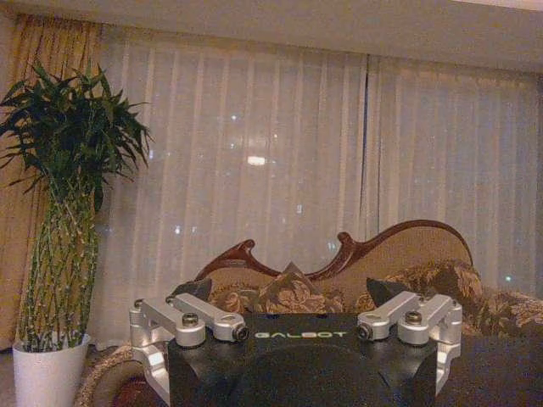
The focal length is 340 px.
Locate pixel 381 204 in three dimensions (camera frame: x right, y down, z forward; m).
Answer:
(0.871, -0.028, 2.684)

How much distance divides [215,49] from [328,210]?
5.021 feet

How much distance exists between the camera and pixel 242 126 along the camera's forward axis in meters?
2.571

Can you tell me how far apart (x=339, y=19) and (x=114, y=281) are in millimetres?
2367

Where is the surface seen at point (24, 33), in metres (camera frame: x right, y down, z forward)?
(-1.734, -1.221, 2.319)

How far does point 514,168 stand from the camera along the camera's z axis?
2.785 meters

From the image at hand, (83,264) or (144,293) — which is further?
(144,293)

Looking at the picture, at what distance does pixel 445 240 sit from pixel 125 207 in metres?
2.191

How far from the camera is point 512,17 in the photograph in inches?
75.68

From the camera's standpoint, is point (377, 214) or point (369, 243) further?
point (377, 214)

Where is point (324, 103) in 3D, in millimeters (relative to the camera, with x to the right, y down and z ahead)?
(408, -831, 2638)

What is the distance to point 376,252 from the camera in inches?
78.91

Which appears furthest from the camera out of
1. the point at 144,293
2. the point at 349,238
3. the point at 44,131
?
the point at 144,293

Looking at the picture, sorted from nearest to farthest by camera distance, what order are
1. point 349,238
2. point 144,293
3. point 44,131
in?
point 44,131 < point 349,238 < point 144,293

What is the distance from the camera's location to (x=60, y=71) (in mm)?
2318

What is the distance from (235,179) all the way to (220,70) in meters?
0.852

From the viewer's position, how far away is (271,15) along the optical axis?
210.6 cm

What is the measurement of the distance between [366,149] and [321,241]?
32.41 inches

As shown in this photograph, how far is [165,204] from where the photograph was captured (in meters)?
2.509

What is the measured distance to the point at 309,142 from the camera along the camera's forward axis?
8.567 ft

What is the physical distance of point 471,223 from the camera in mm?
2731

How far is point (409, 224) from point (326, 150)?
905 mm

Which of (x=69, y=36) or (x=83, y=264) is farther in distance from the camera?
(x=69, y=36)
